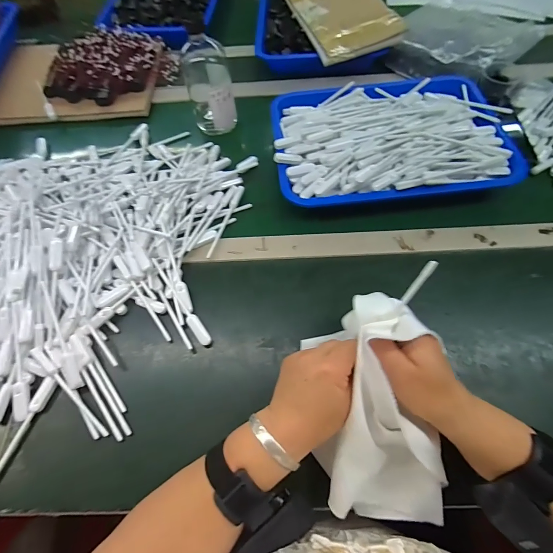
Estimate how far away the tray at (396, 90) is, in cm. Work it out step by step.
Endpoints: (277, 178), (523, 153)
Actual size ≈ 40.5 cm
Size in the image = √((523 − 277)² + (178 − 153)²) = 247 px
Focal length ≈ 320 px
Distance from the camera = focal length × actual size / size in the image = 320 × 40.5 / 247 = 52.5 cm
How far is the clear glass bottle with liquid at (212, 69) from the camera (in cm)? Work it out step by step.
Endpoints: (193, 17), (219, 135)
Actual size ≈ 20.4 cm
Size in the image = √((219 − 193)² + (135 − 17)²) = 121 px
Distance from the camera = focal length × actual size / size in the image = 320 × 20.4 / 121 = 54.0 cm
